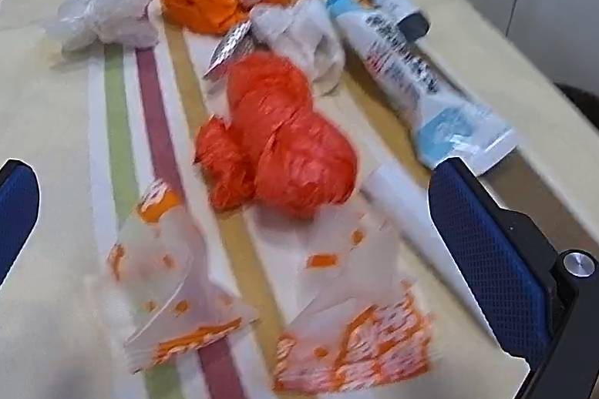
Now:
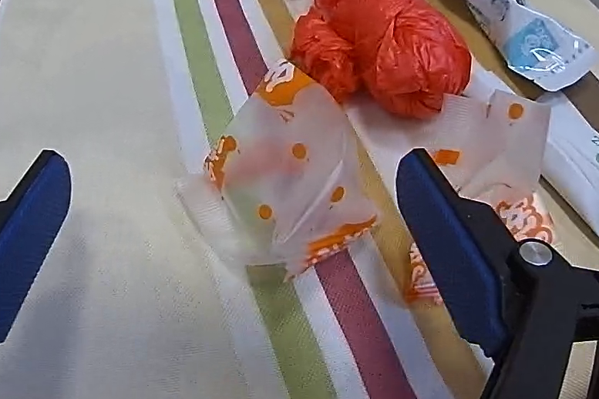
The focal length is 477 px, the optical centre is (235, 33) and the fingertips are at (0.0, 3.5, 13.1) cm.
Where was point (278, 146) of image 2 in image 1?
[152, 255]
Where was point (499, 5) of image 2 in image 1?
[410, 95]
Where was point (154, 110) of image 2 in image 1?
[77, 211]
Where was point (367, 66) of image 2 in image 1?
[254, 175]
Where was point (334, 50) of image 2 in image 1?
[226, 159]
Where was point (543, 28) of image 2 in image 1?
[457, 115]
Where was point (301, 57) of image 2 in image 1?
[200, 164]
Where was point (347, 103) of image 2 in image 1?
[244, 205]
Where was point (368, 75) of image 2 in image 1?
[255, 184]
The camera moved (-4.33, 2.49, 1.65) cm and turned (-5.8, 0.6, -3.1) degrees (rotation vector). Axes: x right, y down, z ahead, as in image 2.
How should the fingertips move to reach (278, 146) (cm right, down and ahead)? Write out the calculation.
In image 1: (152, 255)
Lens distortion: too large to triangulate
Depth: about 13.0 cm
Right of the camera = (x - centre x) * depth / focal length = (278 - 235) * 13.0 / 477 = 1.2 cm
Down from the camera = (y - centre y) * depth / focal length = (146 - 33) * 13.0 / 477 = 3.1 cm
From the fingertips = (right, down, depth) - fingertips = (1.2, 3.1, 13.0) - (0.0, 3.5, 13.1) = (1.2, -0.4, -0.1) cm
Would closing now pinch that exact spot? yes
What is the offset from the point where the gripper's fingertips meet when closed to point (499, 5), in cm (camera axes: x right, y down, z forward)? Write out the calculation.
In image 1: (410, 95)
Lens distortion: too large to triangulate
Depth: about 19.6 cm
Right of the camera: about 12.2 cm
Down from the camera: about -1.3 cm
From the fingertips = (right, down, depth) - fingertips = (12.2, -1.3, 19.6) - (0.0, 3.5, 13.1) = (12.2, -4.8, 6.5) cm
Would closing now pinch that exact spot? no
